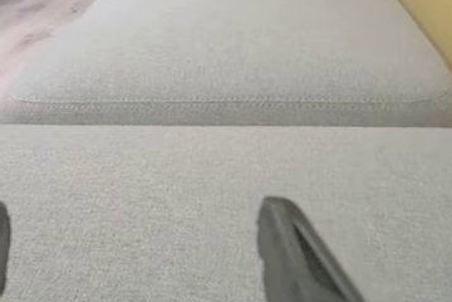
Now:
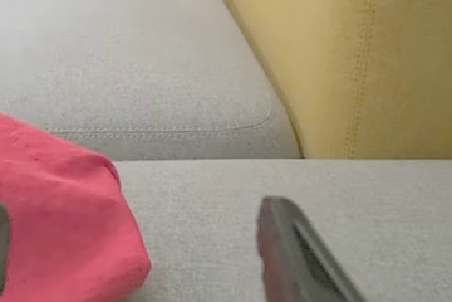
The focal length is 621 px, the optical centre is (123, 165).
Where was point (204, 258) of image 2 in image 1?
[415, 207]
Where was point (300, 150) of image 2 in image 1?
out of view
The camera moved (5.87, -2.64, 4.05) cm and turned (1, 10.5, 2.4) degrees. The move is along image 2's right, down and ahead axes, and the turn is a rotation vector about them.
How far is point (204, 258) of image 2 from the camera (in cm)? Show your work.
In image 1: (415, 207)
Lens distortion: small
Corrected for the turn = (415, 207) rotated by (-1, -10.5, -2.4) degrees = (288, 206)
Parallax in x = 288 − 204 = 84 px
Pixels from centre = 288 − 123 = 165 px
Depth = (focal length × move right − pixels from centre × move ahead) / parallax = (621 × 5.87 − 165 × 4.05) / 84 = (3645.27 − 668.25) / 84 = 2977.02 / 84 = 35.4 cm
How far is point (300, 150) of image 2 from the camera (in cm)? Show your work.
In image 1: out of view, so can't triangulate
Estimated depth ≈ 71.1 cm
